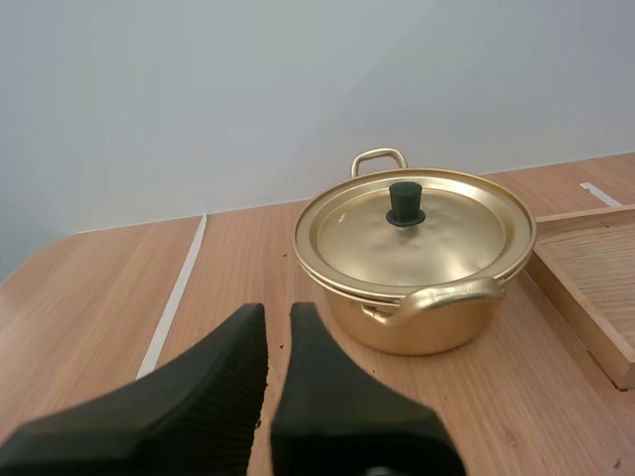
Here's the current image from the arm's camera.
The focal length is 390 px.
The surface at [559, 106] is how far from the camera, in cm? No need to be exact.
45
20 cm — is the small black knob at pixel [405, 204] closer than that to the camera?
No
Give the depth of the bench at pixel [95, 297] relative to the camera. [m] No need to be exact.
0.39
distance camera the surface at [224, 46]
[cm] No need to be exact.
40
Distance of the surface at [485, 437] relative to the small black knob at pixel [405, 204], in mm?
150
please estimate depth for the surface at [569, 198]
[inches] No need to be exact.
16
